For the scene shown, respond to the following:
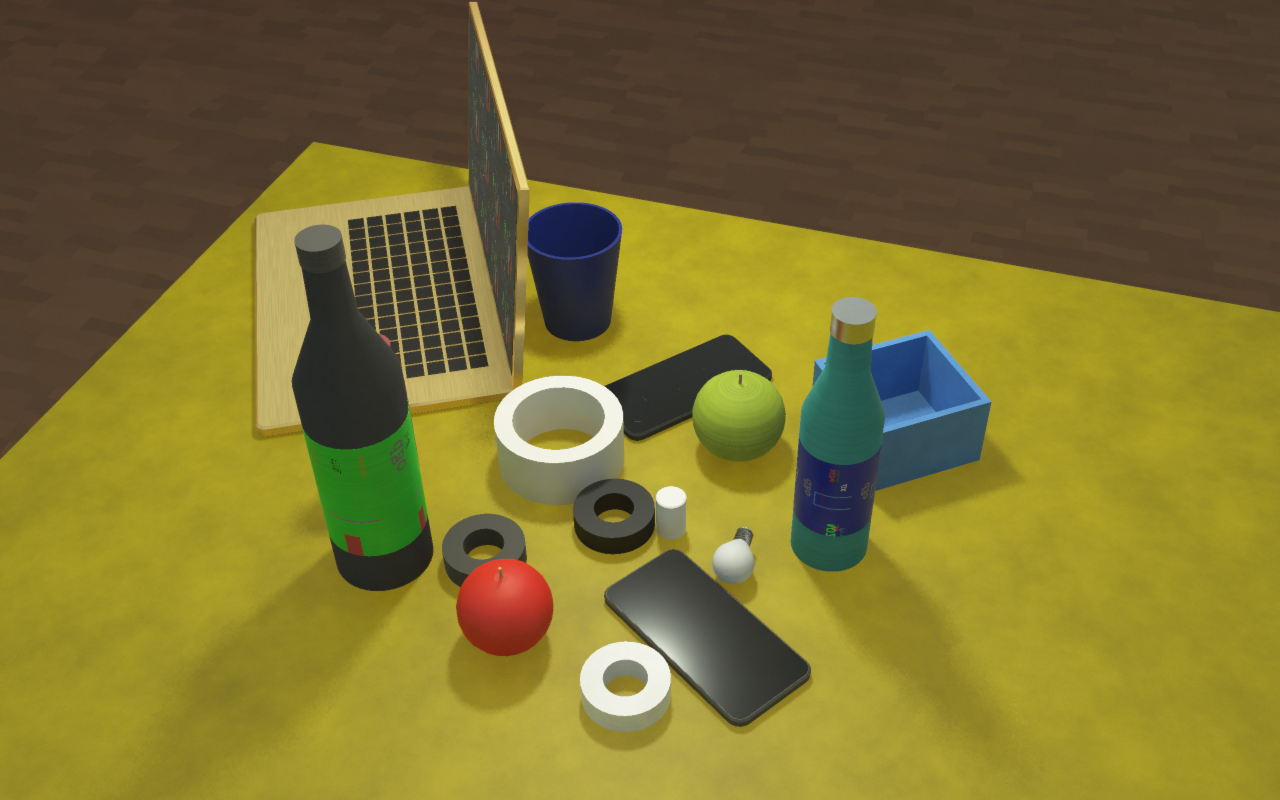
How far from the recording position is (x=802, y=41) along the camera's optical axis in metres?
3.355

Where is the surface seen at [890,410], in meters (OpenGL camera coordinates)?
(0.217, -0.009, -1.183)

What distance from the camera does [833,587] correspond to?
3.412ft

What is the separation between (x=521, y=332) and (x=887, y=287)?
1.243 ft

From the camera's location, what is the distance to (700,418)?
111.3 centimetres

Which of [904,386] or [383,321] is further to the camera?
[383,321]

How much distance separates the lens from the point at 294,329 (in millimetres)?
1268

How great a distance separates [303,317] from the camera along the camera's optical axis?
128.1 centimetres

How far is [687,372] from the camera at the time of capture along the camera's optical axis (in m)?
1.218

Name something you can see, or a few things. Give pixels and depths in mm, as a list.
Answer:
- cup (575, 280): 1207 mm
- phone (708, 637): 996 mm

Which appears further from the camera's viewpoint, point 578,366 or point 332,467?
point 578,366

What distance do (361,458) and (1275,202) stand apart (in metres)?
2.415

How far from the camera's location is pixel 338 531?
101.1 centimetres

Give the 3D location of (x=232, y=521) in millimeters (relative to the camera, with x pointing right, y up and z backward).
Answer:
(-329, -98, -1103)

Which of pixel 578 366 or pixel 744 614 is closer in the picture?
pixel 744 614

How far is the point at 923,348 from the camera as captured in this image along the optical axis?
3.838ft

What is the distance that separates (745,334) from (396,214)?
0.396 m

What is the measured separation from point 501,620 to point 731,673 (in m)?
0.168
